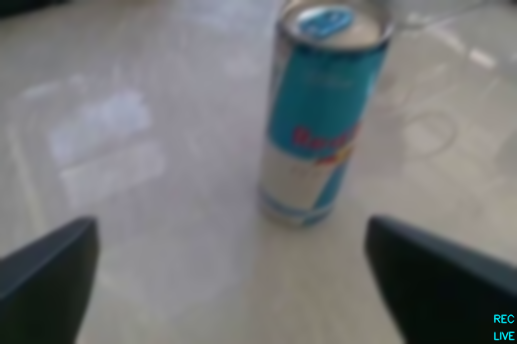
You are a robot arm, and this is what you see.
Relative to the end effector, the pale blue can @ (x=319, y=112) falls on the right.
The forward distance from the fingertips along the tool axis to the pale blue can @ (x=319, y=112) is 9.9 cm.
